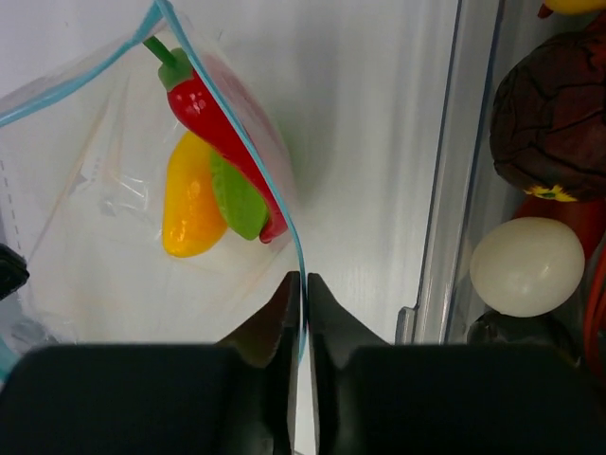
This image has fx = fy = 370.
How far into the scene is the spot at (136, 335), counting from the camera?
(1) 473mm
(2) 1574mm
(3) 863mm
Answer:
1
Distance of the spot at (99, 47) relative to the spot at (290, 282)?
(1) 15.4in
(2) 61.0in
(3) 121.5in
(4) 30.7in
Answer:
1
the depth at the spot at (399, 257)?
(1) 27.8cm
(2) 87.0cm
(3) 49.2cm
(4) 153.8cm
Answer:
1
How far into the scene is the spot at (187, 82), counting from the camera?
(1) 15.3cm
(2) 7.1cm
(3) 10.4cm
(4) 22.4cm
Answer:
1
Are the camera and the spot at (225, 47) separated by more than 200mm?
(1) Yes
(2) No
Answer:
1
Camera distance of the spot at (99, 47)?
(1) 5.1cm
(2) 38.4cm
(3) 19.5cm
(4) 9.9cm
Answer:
2
